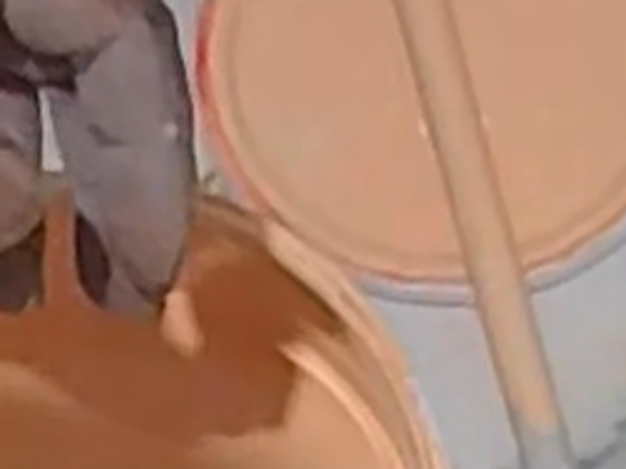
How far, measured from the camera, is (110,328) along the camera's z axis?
1.761ft

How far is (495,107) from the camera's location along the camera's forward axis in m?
0.66

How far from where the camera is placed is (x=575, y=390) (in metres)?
0.63

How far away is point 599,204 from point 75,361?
204mm

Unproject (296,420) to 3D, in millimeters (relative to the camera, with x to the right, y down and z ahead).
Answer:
(-4, 51, 526)

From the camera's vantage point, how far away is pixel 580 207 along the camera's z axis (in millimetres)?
648

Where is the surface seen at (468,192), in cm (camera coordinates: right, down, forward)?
(5.3, -1.4, 65.1)

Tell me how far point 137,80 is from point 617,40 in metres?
0.38

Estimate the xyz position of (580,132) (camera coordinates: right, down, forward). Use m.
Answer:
(0.093, -0.035, 0.659)

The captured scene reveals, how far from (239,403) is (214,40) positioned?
213 mm

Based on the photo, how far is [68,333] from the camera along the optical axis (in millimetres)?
536

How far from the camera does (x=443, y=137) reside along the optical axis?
2.138ft

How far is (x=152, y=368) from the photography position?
1.756ft

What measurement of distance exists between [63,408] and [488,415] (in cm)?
16.1

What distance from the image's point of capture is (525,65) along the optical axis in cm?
66.6

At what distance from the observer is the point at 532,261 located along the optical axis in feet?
2.11
